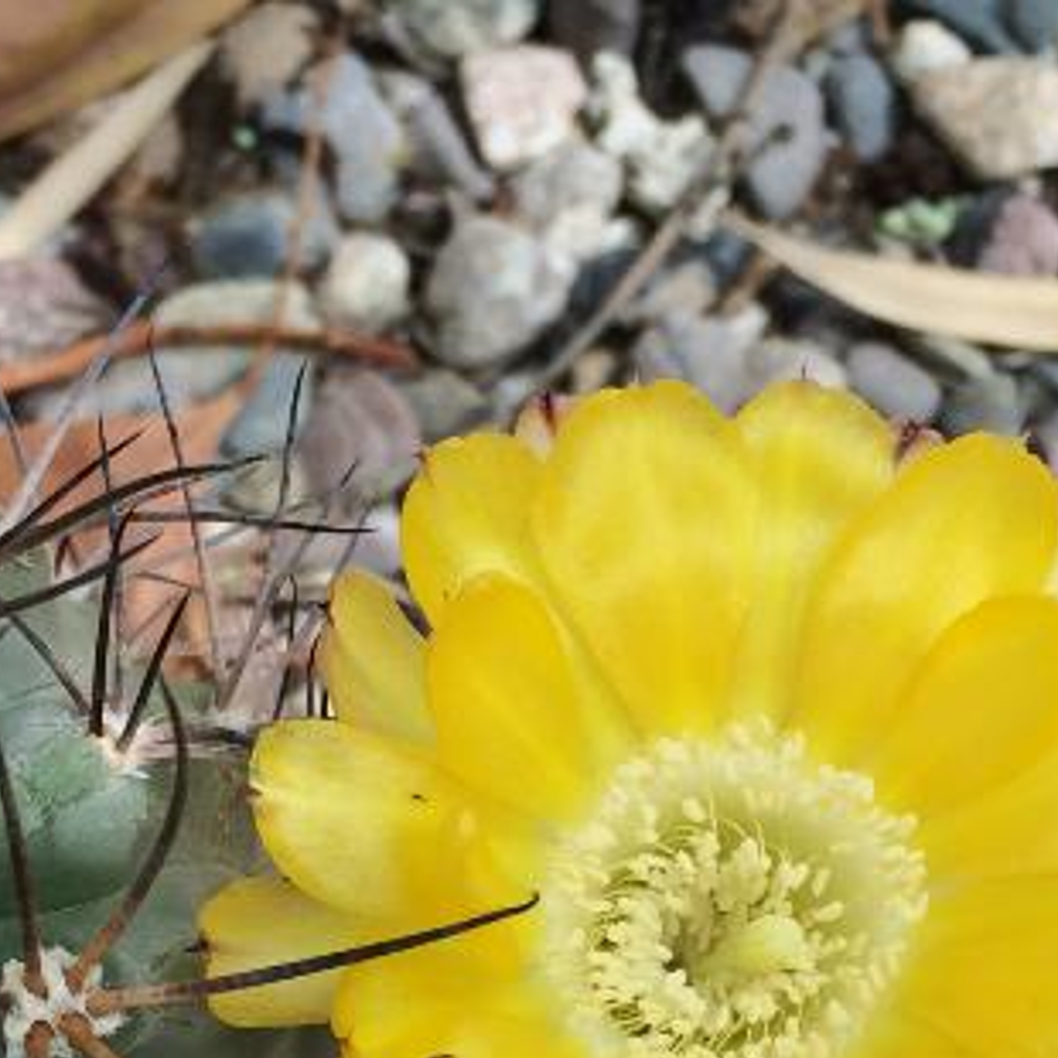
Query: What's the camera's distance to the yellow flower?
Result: 0.259 m
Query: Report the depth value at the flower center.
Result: 0.260 m
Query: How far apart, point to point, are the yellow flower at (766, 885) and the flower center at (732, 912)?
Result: 0.003 m
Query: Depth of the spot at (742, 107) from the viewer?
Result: 0.382 m
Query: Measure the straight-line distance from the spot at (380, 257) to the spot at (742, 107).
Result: 0.037 m
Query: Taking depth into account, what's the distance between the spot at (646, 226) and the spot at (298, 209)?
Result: 0.033 m
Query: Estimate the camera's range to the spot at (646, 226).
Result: 0.383 m
